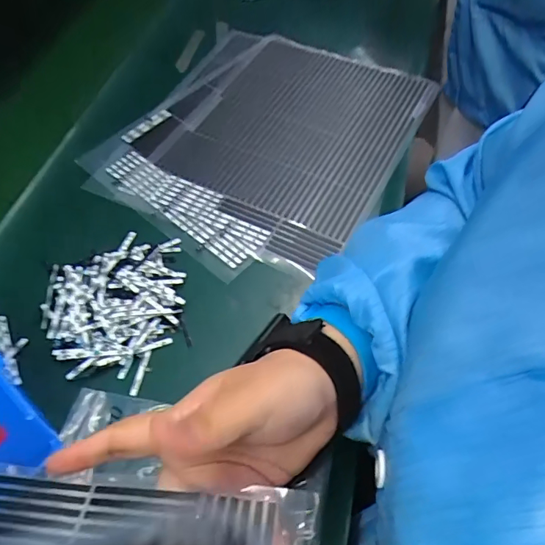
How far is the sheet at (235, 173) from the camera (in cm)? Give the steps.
Edge pixels: (366, 63), (221, 281)
True size ≈ 28.8 cm
Size in pixels = sqrt((366 - 221)^2 + (281 - 63)^2) = 262 px
Focal length ≈ 480 px
Distance = focal length * true size / size in pixels = 480 * 28.8 / 262 = 52.8 cm
